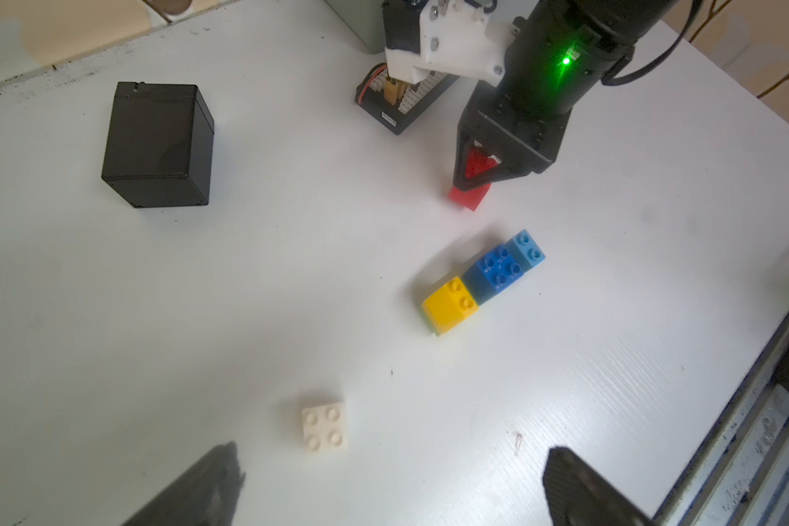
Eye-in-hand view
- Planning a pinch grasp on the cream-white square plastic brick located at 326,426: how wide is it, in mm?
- It's about 31 millimeters across.
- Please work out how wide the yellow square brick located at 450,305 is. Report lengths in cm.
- 4.4 centimeters or so.
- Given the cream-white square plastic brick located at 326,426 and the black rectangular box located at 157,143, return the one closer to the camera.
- Should be the cream-white square plastic brick.
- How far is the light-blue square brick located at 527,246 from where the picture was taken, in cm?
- 28.5 centimeters from the camera.
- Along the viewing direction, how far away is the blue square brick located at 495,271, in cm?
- The camera is 26.8 centimeters from the blue square brick located at 495,271.
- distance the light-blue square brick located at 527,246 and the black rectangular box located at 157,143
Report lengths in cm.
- Estimated: 33.7 centimeters.
